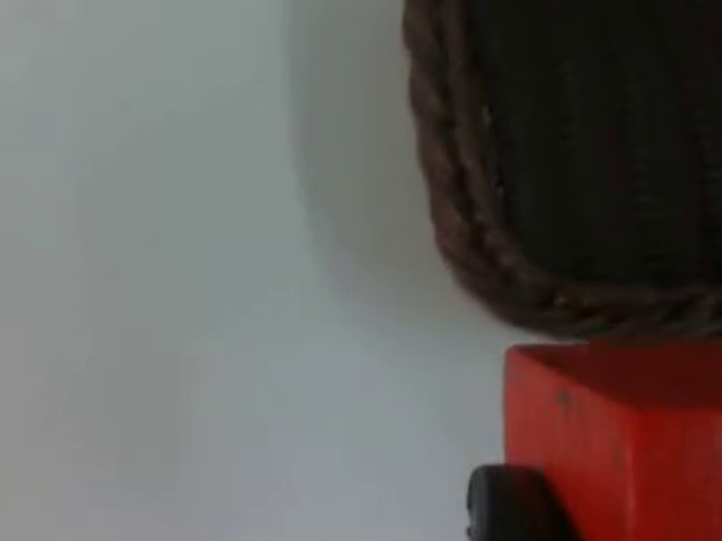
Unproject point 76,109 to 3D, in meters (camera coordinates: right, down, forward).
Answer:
(-0.093, -0.053, 0.377)

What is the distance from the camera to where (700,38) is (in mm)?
408

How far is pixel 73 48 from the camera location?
1.262ft

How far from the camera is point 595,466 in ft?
0.325

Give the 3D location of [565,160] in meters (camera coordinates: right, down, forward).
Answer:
(0.067, -0.036, 0.380)

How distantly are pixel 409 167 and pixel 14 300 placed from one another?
0.134 meters

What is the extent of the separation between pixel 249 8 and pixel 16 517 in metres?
0.185

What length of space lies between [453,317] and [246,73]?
4.28 inches

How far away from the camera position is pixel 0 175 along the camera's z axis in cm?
36.5

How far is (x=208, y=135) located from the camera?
38.1cm

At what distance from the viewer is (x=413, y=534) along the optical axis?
345mm

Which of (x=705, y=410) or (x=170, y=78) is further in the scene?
(x=170, y=78)

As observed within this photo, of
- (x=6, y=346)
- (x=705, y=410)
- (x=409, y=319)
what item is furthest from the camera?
(x=409, y=319)

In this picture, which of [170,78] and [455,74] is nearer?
[455,74]

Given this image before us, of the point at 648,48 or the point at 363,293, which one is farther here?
the point at 648,48

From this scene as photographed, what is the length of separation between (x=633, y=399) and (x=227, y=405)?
0.263 metres

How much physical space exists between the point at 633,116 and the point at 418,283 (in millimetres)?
93

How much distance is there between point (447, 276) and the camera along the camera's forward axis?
14.85 inches

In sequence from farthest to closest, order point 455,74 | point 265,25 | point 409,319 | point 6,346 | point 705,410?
point 265,25 > point 409,319 > point 6,346 > point 455,74 > point 705,410

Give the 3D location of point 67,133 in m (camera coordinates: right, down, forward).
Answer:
(-0.095, -0.044, 0.373)

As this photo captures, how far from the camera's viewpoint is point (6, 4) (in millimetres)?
387

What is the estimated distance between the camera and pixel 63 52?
384mm

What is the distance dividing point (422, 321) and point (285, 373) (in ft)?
0.154
